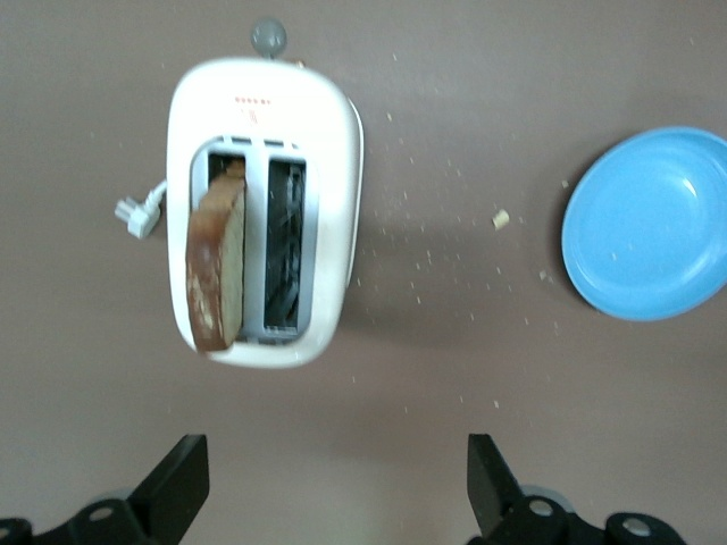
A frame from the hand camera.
[request] Would cropping away the right half of the photo leave the bread slice near (x=216, y=233) in it?
A: yes
B: no
[reply] A
[request] Does dragging the bread slice near (x=216, y=233) leftward take it away from the middle of the image?
A: no
B: yes
[reply] B
